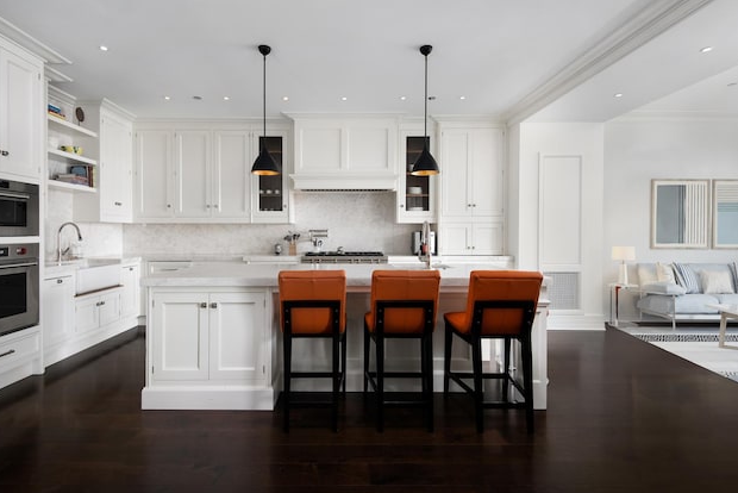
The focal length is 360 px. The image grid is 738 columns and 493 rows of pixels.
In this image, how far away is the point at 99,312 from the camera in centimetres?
392

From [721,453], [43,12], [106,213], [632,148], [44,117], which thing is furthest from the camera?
[632,148]

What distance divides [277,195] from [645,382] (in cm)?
438

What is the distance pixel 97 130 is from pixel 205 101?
1295mm

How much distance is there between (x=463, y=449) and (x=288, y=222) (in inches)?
141

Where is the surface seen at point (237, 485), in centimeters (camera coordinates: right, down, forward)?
(-65, 117, 177)

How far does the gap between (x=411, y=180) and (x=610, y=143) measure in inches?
120

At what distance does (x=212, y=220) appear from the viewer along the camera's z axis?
4.84 metres

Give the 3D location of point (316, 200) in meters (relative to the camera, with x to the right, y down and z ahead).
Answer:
(-0.78, -0.67, 5.24)

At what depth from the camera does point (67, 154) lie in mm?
3565

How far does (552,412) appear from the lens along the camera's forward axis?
8.29 feet

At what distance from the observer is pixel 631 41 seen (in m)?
2.77

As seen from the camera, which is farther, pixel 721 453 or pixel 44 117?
pixel 44 117

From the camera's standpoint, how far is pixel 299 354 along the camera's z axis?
8.84 feet

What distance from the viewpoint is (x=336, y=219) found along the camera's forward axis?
5261 millimetres

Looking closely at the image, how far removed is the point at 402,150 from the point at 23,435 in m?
4.39

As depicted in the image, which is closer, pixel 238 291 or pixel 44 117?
pixel 238 291

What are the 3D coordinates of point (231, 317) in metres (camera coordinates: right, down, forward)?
(-0.95, 0.49, 2.48)

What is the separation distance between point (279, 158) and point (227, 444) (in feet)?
12.0

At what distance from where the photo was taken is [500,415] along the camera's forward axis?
8.21 ft

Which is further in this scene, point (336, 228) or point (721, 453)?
point (336, 228)

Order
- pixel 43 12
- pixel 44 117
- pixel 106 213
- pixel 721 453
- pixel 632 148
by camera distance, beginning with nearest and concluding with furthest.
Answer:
1. pixel 721 453
2. pixel 43 12
3. pixel 44 117
4. pixel 106 213
5. pixel 632 148

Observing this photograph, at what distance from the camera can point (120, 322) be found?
433cm
